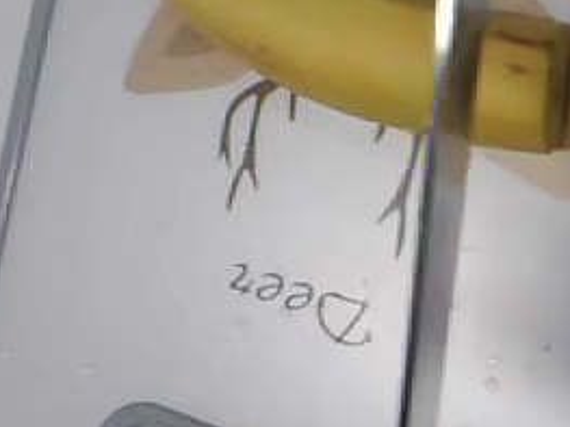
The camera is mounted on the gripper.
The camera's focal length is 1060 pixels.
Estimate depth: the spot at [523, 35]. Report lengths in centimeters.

The depth is 26.0 cm.

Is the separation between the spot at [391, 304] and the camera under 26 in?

Yes

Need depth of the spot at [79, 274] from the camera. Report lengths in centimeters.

The depth is 33.5 cm.

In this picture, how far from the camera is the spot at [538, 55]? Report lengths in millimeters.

It's 256 mm away.

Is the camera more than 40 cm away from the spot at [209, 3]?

No

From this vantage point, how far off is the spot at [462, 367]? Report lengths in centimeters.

Approximately 29.2 cm.

